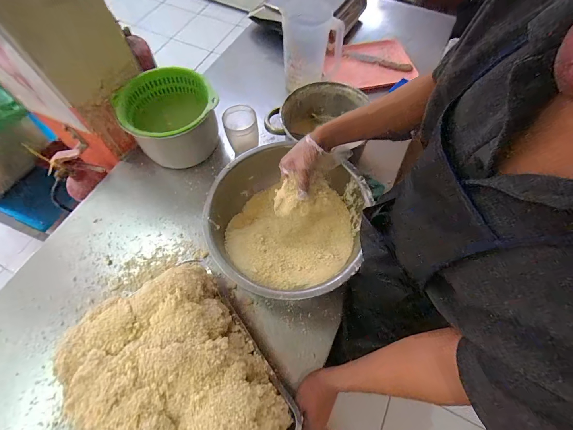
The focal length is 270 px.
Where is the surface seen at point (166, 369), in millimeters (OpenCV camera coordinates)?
(-173, 223, 395)

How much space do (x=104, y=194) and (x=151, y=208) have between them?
128 mm

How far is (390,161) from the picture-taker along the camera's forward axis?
29.17 inches

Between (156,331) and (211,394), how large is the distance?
125 mm

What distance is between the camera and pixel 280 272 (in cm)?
55.1

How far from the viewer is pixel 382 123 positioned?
513mm

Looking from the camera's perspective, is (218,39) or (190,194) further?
(218,39)

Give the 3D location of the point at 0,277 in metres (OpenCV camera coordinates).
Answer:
(-1.616, 0.355, 1.544)

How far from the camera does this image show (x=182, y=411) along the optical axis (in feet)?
1.275

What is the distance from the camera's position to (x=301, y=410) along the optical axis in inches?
19.50

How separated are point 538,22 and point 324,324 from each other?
5.144 ft

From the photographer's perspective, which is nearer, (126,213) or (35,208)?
(126,213)

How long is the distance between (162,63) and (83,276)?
2.019 m

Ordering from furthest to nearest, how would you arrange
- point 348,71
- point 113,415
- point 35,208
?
point 35,208, point 348,71, point 113,415

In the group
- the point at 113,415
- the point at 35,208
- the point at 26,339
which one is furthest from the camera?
the point at 35,208

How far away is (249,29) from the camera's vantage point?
1.000 meters

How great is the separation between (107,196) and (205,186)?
25.1 centimetres

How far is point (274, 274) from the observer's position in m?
0.546

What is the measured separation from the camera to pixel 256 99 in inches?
43.00

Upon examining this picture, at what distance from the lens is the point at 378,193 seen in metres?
0.698

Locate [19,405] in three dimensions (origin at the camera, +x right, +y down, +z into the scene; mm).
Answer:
(-498, 355, 510)

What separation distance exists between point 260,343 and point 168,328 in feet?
0.685

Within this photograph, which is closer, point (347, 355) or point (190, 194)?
point (347, 355)
